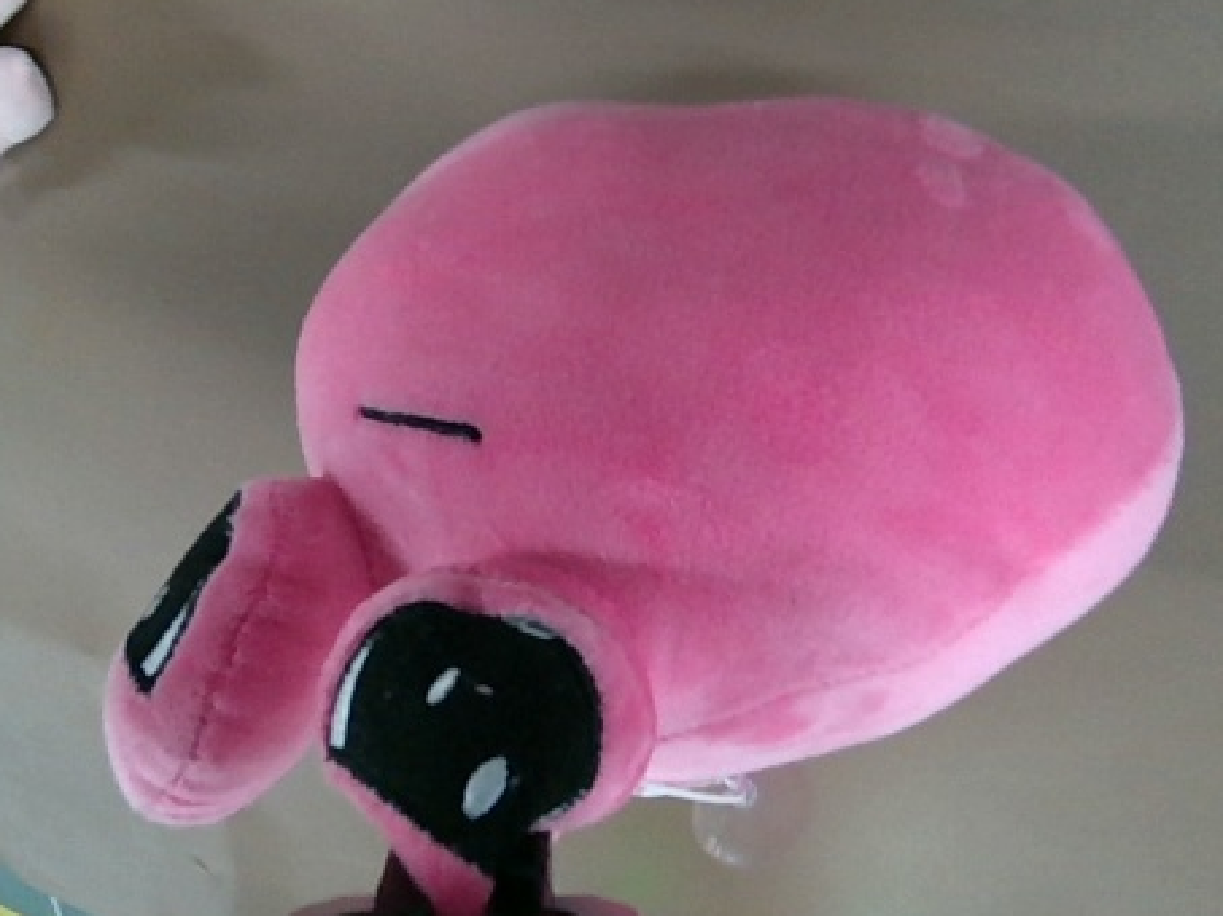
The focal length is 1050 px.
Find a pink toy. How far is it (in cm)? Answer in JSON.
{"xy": [728, 427], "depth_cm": 16.5}
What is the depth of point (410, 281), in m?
0.188
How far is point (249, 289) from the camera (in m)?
0.484
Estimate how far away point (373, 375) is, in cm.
18.3
